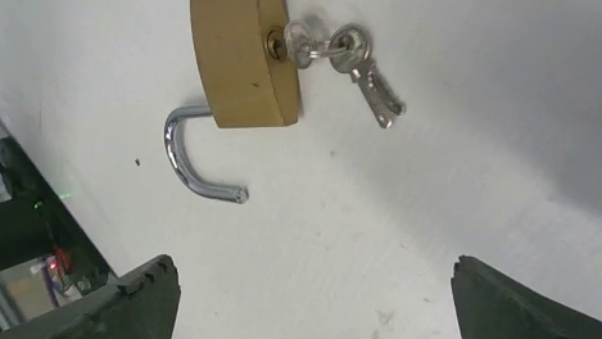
Seen from the camera, in which direction would pushing the padlock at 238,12 sideways first bring it nearer to the key at 352,37: left or right?
Answer: Right
If the camera image is displayed rotated a half-turn, which side, right or left, would the key at 352,37 be on relative to the padlock?
Answer: Left
